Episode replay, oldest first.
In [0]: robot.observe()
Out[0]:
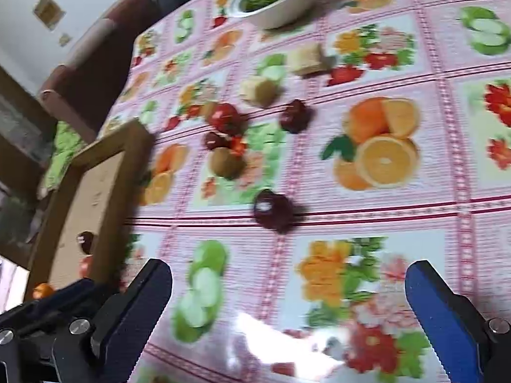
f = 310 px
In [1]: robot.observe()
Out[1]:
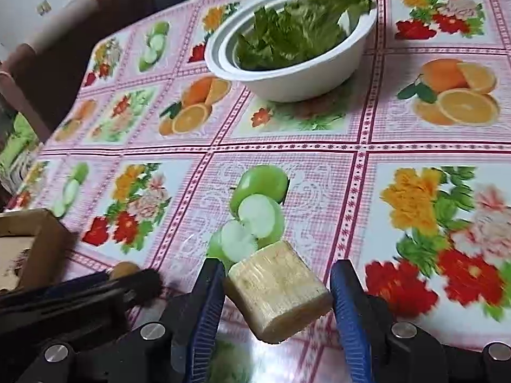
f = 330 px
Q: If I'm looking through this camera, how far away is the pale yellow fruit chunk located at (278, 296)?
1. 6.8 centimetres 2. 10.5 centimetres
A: 2.
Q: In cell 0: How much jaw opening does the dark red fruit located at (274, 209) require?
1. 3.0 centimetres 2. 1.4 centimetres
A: 1.
